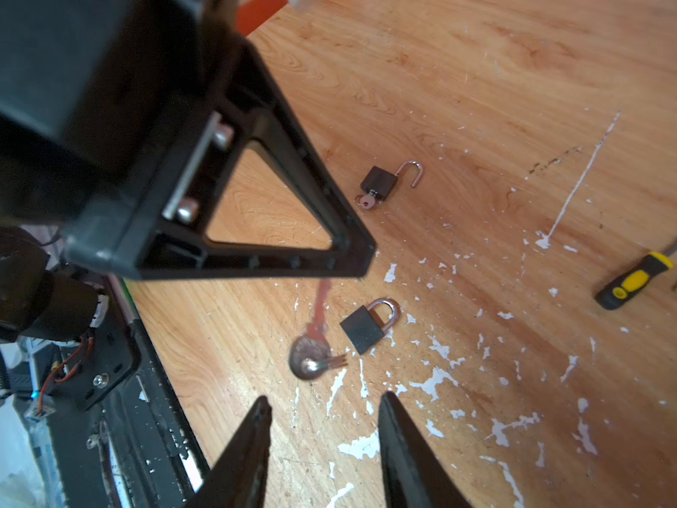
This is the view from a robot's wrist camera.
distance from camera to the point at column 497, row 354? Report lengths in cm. roughly 24.4 cm
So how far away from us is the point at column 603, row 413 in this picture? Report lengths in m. roughly 0.218 m
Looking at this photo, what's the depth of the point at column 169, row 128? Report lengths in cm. roughly 6.7 cm
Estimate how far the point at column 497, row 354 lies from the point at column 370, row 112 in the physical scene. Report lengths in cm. roughly 29.9 cm
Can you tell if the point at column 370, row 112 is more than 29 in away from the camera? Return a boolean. false
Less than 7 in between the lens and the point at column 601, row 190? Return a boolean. false
